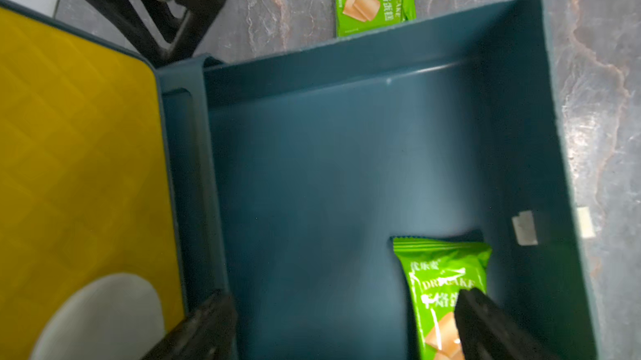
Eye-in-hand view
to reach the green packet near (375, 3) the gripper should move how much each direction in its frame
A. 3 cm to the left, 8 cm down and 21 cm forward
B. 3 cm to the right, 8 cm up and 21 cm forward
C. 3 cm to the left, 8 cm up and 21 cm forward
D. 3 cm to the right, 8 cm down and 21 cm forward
B
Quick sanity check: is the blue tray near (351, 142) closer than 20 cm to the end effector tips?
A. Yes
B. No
A
